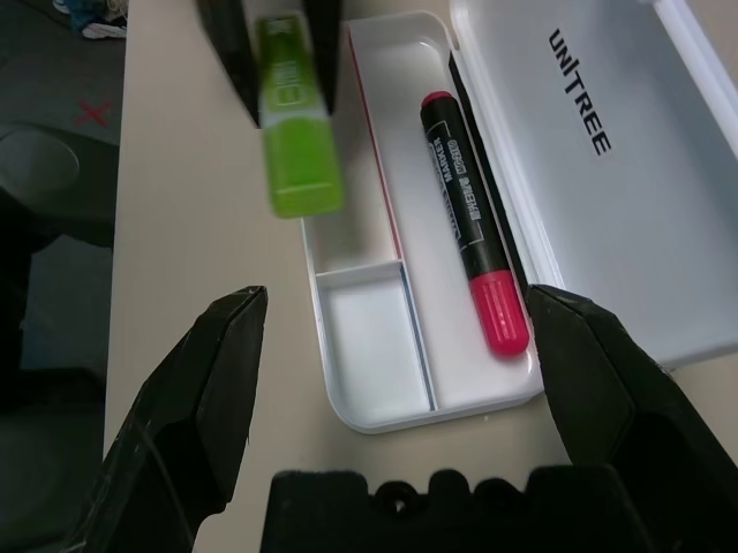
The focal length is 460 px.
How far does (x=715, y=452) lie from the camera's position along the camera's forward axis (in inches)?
2.76

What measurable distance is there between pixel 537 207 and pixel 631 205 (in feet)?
0.16

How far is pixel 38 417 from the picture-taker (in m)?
0.30

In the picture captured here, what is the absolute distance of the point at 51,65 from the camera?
1148 mm

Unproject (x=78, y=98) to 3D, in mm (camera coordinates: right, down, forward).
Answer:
(-694, -436, 1107)

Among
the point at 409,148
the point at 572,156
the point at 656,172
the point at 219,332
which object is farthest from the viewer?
the point at 409,148

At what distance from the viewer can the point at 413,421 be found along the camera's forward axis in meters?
0.17

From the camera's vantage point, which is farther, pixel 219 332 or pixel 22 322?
pixel 22 322

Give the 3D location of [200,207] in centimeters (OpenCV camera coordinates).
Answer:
(-7.4, -3.1, 20.8)

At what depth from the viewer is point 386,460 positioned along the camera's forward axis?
0.552ft

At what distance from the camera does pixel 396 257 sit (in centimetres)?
19.5

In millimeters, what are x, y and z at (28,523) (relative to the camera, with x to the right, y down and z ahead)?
(-207, 154, 281)

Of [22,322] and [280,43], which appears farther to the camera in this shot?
[22,322]

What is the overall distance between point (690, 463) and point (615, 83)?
0.385ft

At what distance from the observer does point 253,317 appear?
110 mm

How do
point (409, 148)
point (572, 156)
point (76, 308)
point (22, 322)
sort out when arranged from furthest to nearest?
point (76, 308), point (22, 322), point (409, 148), point (572, 156)

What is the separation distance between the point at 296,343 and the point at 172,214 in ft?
0.28

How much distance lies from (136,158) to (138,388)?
0.11m

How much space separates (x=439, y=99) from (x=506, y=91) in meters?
0.03

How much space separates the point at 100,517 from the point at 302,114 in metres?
0.14

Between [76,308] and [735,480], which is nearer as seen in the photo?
[735,480]

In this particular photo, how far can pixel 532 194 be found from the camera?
0.19 m

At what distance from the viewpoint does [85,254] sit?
94.4cm
